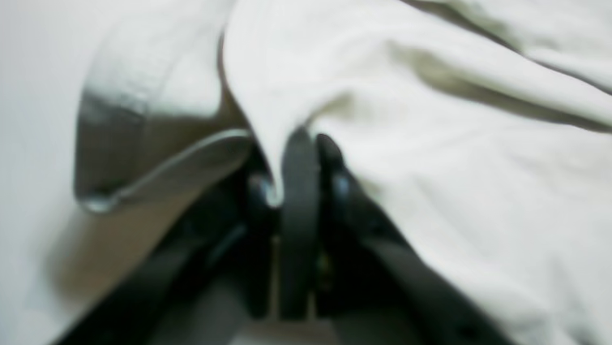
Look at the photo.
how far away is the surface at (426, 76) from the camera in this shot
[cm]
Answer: Maybe 21.9 centimetres.
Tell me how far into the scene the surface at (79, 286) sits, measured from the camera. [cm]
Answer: That's 19.1 centimetres.
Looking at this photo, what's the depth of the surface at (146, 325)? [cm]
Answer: I'd say 6.0 centimetres.
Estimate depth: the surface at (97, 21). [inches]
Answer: The camera is 8.8 inches from the surface at (97, 21).
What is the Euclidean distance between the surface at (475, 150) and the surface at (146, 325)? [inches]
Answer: Roughly 7.5 inches in a straight line.
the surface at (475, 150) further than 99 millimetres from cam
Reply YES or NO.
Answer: YES
